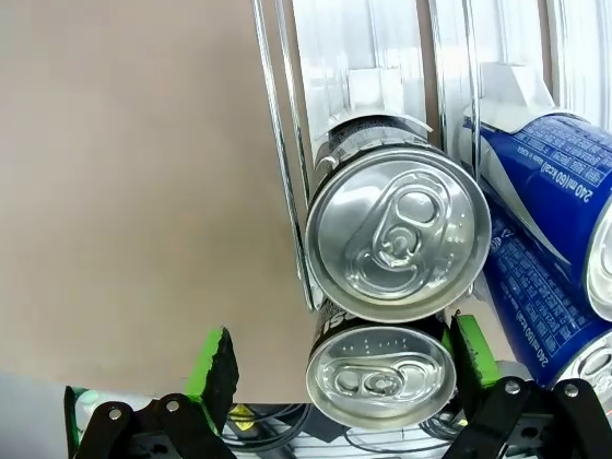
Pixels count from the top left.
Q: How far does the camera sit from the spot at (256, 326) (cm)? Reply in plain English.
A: Judging by eye, the spot at (256, 326) is 28.1 cm from the camera.
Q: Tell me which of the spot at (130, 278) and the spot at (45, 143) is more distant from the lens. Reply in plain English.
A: Given the spot at (130, 278) and the spot at (45, 143), the farther one from the lens is the spot at (130, 278).
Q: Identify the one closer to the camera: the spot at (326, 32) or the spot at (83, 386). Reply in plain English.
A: Comparing the spot at (326, 32) and the spot at (83, 386), the smaller distance from the camera belongs to the spot at (326, 32).
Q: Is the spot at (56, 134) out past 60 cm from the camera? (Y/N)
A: N
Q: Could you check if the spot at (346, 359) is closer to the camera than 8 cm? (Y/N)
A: N
